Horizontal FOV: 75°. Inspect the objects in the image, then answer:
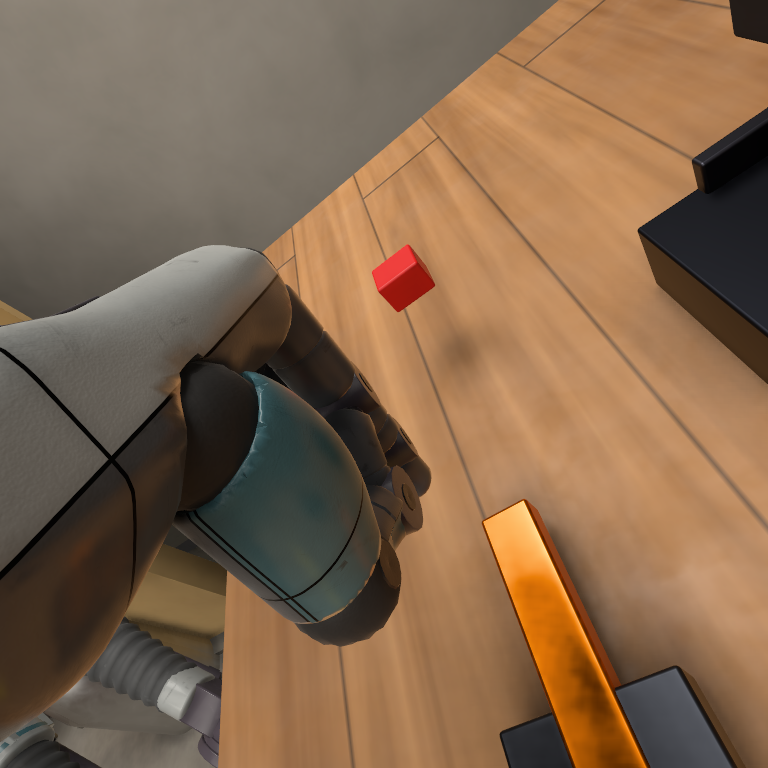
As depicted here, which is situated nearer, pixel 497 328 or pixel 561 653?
pixel 561 653

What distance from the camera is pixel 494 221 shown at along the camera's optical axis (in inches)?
17.89

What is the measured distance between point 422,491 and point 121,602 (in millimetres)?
145

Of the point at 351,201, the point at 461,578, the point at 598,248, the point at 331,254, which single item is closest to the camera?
the point at 461,578

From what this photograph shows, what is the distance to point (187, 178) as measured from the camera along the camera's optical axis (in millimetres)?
1977

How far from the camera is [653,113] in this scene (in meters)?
0.404

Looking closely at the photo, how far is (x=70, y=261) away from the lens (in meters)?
2.112

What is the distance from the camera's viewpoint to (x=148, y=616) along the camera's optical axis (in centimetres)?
132.7

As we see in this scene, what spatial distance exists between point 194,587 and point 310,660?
1.098 meters

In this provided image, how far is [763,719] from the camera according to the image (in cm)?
18.8

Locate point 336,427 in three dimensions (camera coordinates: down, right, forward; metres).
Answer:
(0.014, -0.016, 0.163)

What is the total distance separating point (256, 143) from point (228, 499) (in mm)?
2131

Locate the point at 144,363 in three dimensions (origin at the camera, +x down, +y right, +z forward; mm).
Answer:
(-4, -42, 86)

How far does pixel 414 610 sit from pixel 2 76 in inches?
86.87

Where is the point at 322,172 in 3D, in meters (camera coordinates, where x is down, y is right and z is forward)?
(-0.877, -0.255, 2.057)

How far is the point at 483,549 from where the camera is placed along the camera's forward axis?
0.958 feet

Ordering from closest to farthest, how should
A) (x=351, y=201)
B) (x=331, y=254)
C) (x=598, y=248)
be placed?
1. (x=598, y=248)
2. (x=331, y=254)
3. (x=351, y=201)

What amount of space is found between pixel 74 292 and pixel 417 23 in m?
1.790

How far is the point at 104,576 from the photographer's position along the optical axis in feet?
0.233

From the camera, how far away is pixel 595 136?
1.419 ft

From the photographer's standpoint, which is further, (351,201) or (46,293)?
(46,293)

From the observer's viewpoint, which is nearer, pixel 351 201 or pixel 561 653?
pixel 561 653

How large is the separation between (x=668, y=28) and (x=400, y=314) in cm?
35.6
